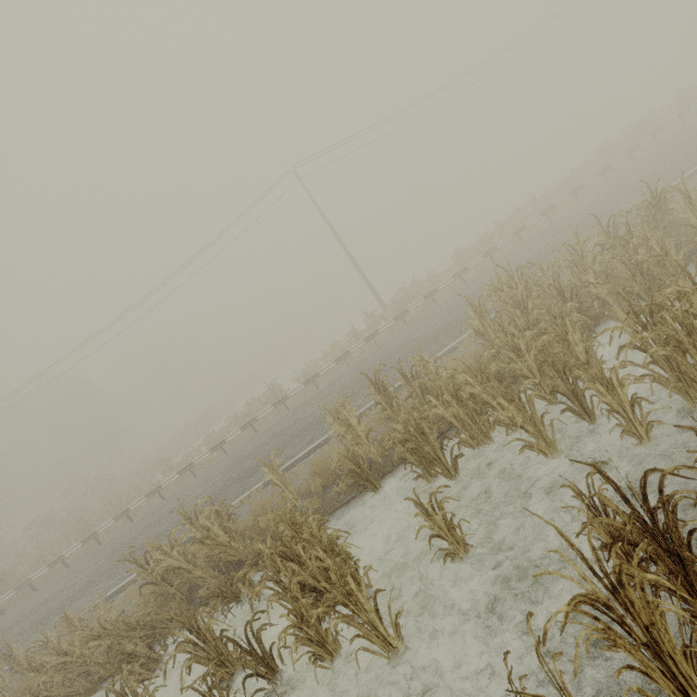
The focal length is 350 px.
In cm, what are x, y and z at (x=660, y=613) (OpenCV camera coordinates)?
(194, 165, 216)

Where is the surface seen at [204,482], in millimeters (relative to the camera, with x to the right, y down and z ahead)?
(-6389, 5955, 15430)

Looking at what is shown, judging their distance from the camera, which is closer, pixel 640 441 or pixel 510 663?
pixel 510 663

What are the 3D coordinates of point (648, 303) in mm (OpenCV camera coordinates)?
(3753, -565, 4359)

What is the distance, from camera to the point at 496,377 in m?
6.45

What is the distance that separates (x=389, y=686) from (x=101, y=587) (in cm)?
1213

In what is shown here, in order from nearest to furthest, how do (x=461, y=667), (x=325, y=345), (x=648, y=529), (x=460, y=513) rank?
(x=648, y=529), (x=461, y=667), (x=460, y=513), (x=325, y=345)

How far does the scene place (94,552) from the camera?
1722cm

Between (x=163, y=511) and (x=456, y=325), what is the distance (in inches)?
584

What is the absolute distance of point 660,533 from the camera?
2809 millimetres

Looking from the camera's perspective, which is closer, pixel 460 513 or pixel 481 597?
pixel 481 597

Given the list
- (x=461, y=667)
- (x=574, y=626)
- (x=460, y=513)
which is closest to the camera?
(x=574, y=626)

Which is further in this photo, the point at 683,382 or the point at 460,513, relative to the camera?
the point at 460,513

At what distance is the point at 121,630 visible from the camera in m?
6.71

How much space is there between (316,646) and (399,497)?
3210 mm

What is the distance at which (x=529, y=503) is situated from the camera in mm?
5094

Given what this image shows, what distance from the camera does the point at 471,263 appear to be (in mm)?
18969

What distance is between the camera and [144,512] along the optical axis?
19406mm

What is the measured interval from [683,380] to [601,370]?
1.21 m

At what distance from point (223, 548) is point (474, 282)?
15.6 metres
